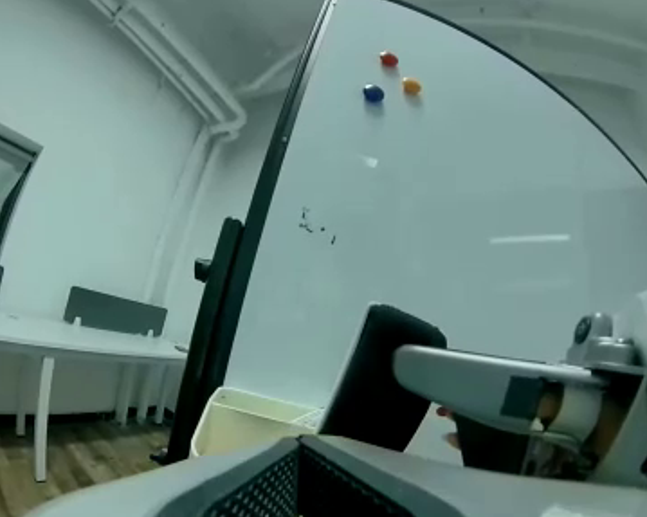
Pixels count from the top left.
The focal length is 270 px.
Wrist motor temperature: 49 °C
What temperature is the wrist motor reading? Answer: The wrist motor is reading 49 °C.
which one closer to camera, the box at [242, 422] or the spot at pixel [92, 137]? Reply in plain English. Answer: The box at [242, 422] is nearer the lens.
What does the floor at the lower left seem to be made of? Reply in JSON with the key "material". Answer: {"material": "wood"}
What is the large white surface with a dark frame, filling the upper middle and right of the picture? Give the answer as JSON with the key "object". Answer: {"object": "whiteboard"}
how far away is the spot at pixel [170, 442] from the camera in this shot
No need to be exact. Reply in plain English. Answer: The spot at pixel [170, 442] sits about 8 inches away.
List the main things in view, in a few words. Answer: Whiteboard, magnets, table, cream bin, pipes, robot parts
